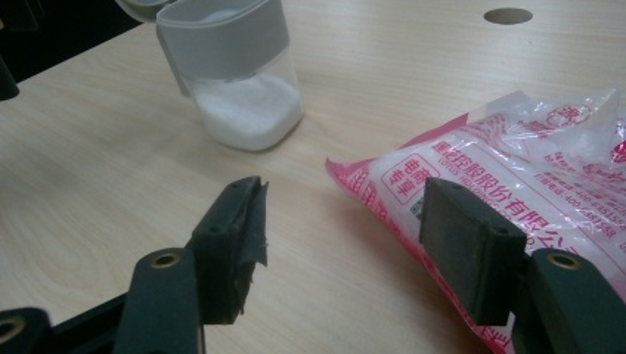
Measured from the camera, the farther of the surface at (527, 164) and the surface at (296, 101) is the surface at (296, 101).
The camera's distance to the surface at (263, 154) comes out to 26.1 centimeters.
The surface at (27, 102) and the surface at (296, 101) are 38.5 centimeters apart.
The depth of the surface at (27, 102) is 41.2 centimeters.
The z-distance from the camera to the surface at (402, 261) is 17.7 centimeters.
